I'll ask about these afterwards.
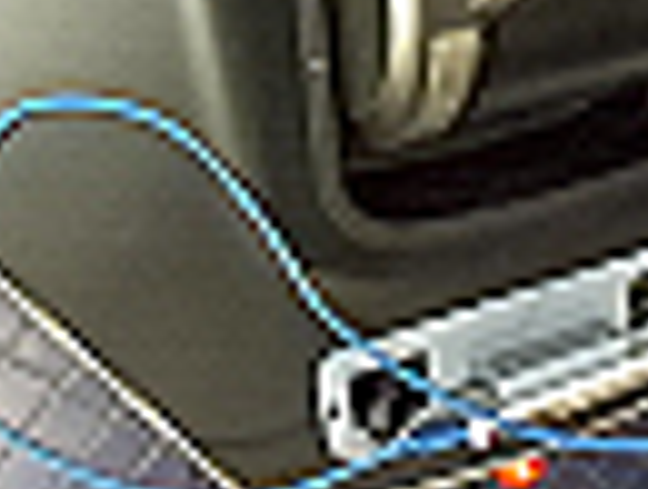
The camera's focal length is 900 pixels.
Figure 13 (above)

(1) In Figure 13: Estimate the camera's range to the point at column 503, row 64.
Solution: 30.3 cm.
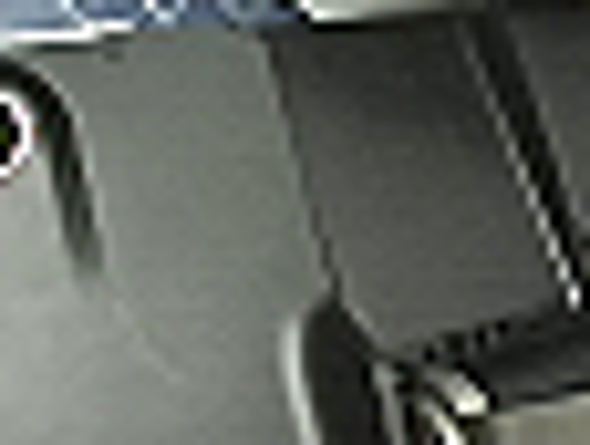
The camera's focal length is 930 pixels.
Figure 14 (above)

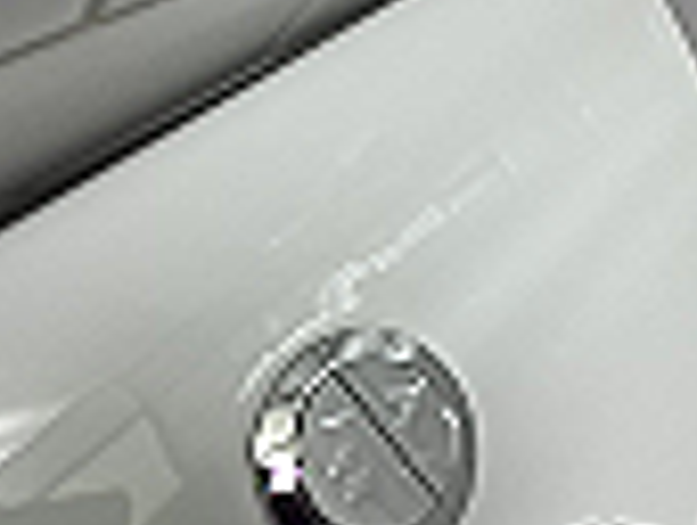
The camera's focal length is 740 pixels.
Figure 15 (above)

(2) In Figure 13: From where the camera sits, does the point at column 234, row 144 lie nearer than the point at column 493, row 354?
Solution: Yep.
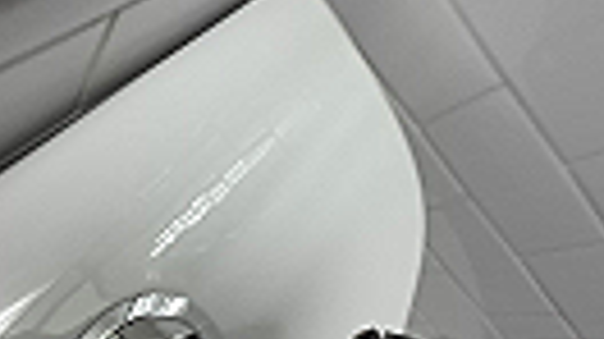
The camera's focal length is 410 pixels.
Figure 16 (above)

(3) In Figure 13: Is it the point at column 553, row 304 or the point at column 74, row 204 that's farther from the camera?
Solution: The point at column 553, row 304.
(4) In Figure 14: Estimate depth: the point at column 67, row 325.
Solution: 51.4 cm.
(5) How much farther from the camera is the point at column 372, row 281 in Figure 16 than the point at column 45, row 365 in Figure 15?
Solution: 6.8 cm.
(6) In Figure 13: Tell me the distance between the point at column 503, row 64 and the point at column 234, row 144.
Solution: 11.0 cm.
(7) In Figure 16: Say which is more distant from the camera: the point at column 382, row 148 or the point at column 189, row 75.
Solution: The point at column 382, row 148.
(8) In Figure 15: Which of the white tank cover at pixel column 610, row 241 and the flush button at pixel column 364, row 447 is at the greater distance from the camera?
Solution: The white tank cover.
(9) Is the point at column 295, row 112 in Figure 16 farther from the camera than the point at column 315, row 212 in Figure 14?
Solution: Nope.
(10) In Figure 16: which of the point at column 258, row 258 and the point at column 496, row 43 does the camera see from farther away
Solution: The point at column 496, row 43.
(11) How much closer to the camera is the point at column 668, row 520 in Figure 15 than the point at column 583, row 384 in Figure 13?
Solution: 19.6 cm.
